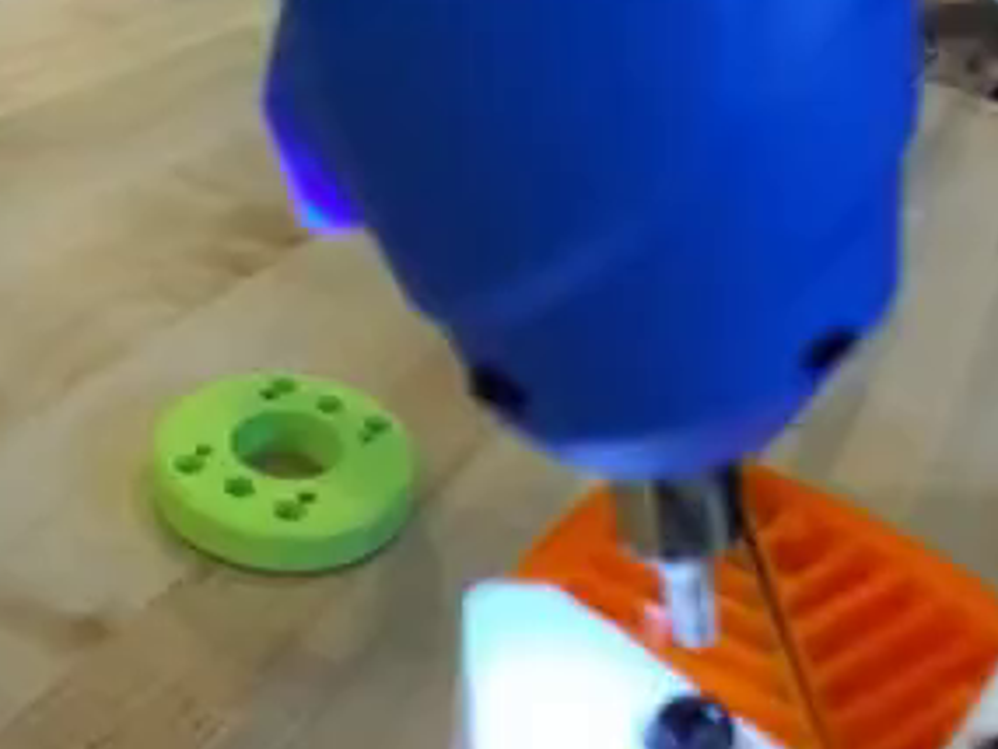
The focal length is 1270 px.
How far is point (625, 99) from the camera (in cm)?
7.7
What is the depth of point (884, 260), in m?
0.09
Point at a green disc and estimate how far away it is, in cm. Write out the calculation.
Pixel: (285, 449)
Edges: (152, 474), (414, 474)
Size in the image = 414 - 152 = 262 px
Actual size ≈ 8.5 cm
Depth = focal length × actual size / size in the image = 1270 × 8.5 / 262 = 41.2 cm
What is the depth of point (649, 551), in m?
0.14
